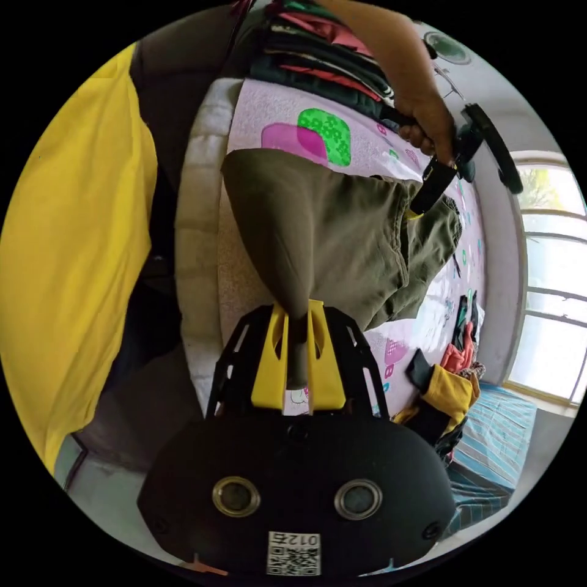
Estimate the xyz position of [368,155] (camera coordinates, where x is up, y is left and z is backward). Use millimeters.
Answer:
(412, -214, -364)

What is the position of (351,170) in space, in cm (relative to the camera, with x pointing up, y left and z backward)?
(32.2, -14.5, -34.8)

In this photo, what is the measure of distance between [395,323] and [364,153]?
20.74 inches

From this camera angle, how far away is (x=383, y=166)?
38.9cm

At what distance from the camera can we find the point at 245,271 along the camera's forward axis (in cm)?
29.3

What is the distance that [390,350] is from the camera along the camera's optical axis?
0.502 metres

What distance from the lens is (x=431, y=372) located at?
0.638 metres

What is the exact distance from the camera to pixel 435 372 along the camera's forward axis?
0.624m

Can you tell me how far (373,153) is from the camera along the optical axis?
0.374m

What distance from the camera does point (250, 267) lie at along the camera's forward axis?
0.971 feet

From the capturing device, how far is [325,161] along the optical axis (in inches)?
12.63

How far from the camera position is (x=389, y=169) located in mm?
402

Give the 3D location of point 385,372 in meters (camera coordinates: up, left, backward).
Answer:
(-0.255, -0.315, -0.511)
